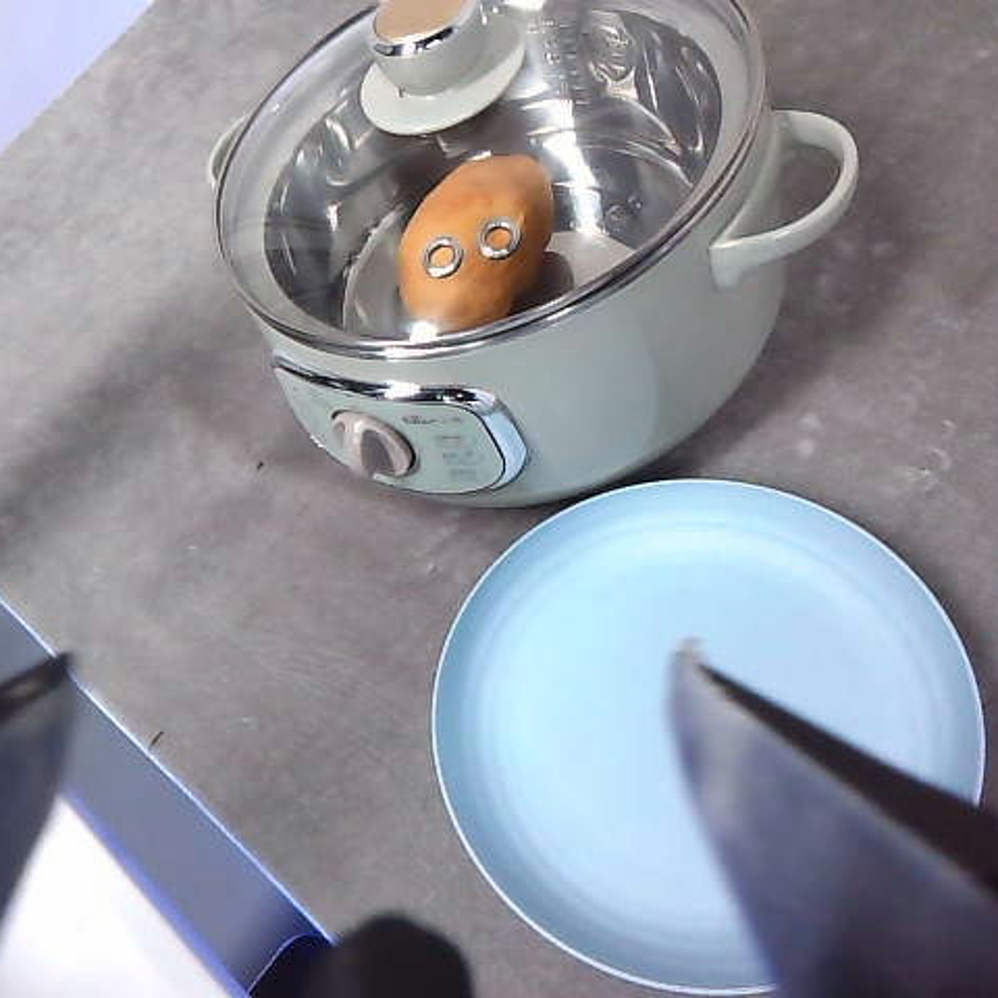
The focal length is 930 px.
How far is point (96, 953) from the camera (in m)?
0.425
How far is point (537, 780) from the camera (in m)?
0.388
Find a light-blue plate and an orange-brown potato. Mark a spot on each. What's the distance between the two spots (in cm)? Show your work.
Light-blue plate: at (564, 795), depth ≈ 38.2 cm
Orange-brown potato: at (500, 186), depth ≈ 42.6 cm
Gap across the image ≈ 26.3 cm
Depth gap = 42.6 − 38.2 = 4.4 cm
Straight-line distance = √(gap across the image² + depth gap²) = √(26.3² + 4.4²) = 26.7 cm
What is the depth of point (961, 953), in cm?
7.9
